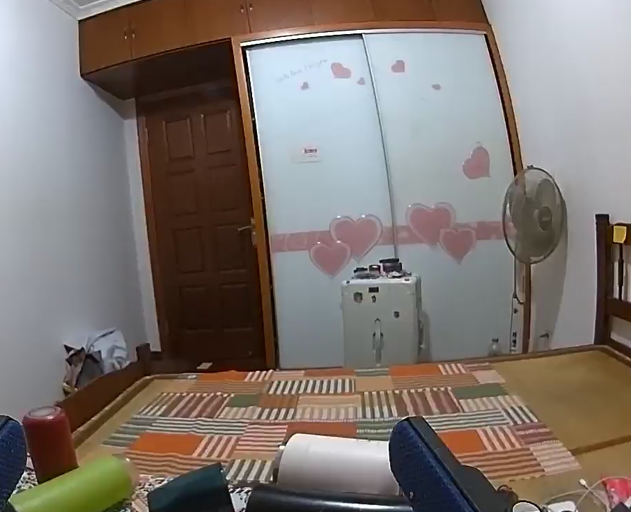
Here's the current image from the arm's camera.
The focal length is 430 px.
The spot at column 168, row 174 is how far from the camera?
292 centimetres
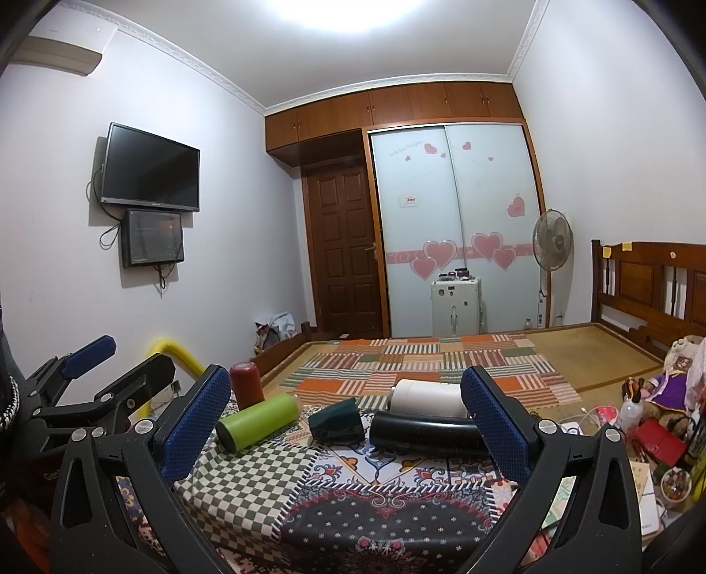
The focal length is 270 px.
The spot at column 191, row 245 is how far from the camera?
150 centimetres
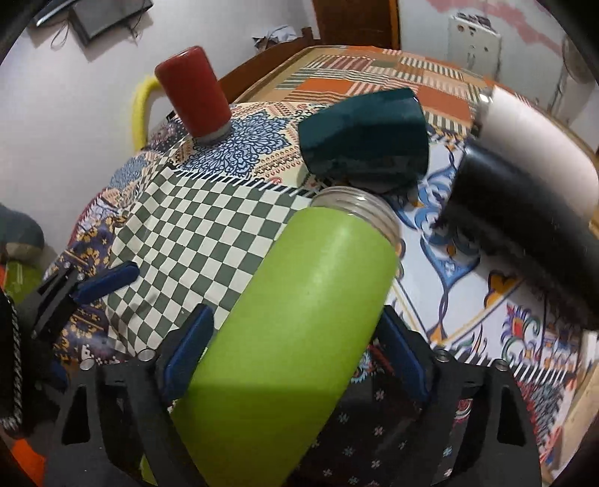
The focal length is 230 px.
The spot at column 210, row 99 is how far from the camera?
20 centimetres
